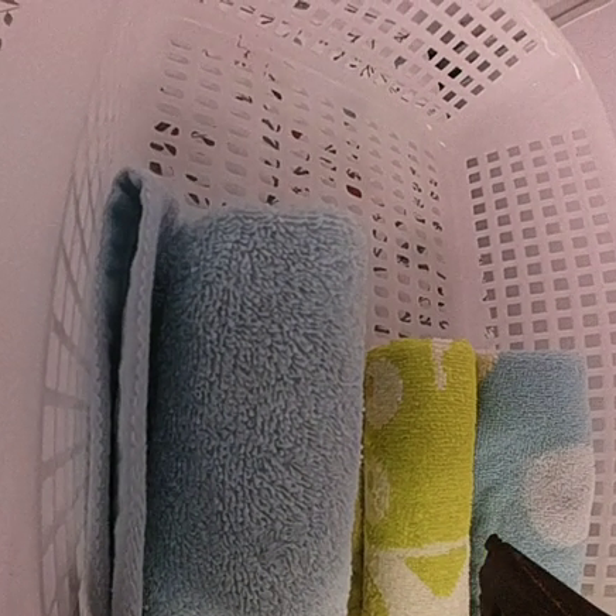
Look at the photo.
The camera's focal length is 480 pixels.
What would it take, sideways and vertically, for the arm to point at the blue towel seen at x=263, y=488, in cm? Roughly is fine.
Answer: Adjust 0 cm left and 2 cm up.
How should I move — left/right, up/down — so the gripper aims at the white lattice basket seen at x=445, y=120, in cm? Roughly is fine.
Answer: That's 11 cm right and 10 cm up.
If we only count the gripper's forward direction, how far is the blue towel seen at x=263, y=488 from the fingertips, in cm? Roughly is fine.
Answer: The blue towel seen at x=263, y=488 is 1 cm ahead.
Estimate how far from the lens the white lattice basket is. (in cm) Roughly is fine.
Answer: The camera is 27 cm from the white lattice basket.
